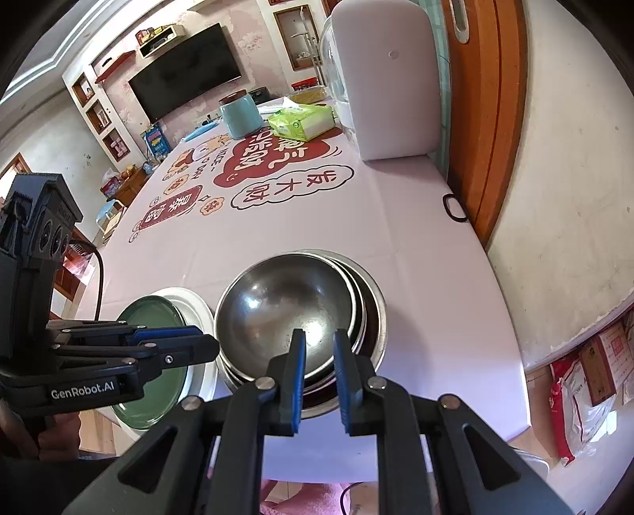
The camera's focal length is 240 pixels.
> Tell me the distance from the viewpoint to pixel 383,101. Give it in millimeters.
270
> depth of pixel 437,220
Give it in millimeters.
280
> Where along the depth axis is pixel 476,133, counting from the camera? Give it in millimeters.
209
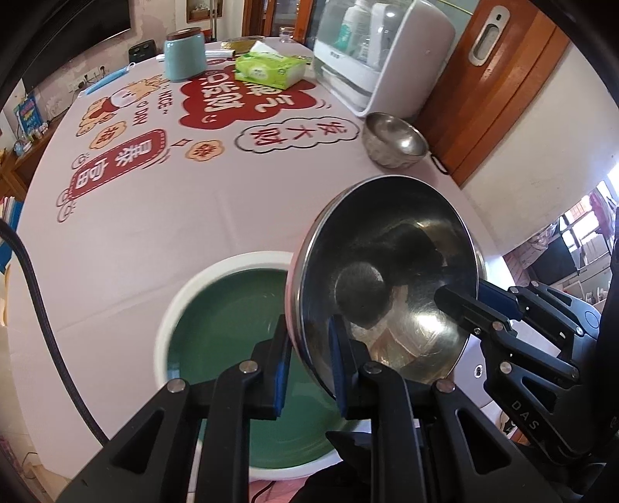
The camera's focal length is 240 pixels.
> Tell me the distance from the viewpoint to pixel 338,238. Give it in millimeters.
129
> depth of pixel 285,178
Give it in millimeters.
306
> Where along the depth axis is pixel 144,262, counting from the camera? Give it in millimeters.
228
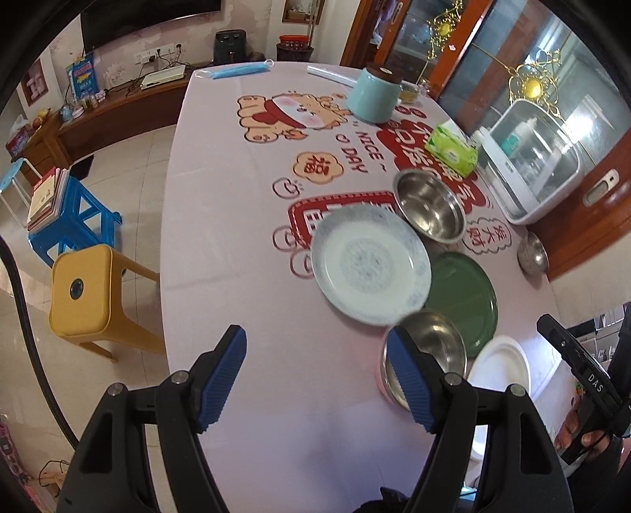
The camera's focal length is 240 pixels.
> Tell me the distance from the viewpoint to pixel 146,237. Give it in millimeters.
1046
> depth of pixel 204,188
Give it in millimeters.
345
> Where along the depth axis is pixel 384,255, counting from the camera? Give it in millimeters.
352
